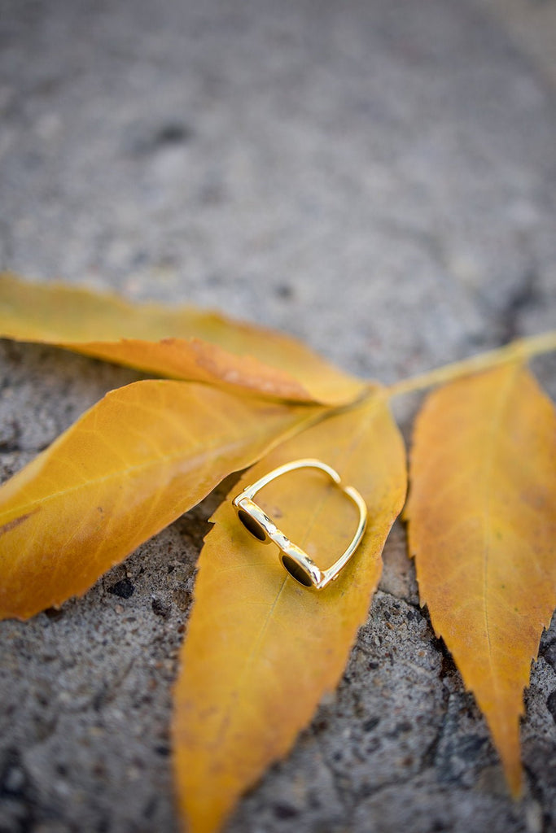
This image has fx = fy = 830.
The estimated distance from the point at (507, 444) to the gold ring at (283, 543) is 5.2 centimeters.
The gold ring at (283, 543) has a depth from the camera of 12.8 centimeters.
The range from the camera to the point at (222, 653) is 11.6 centimeters.
Seen from the camera, of the point at (291, 657) and the point at (507, 444) the further one is the point at (507, 444).
The actual distance between the point at (341, 601) and the point at (222, 653) is close to 2.0 centimeters.
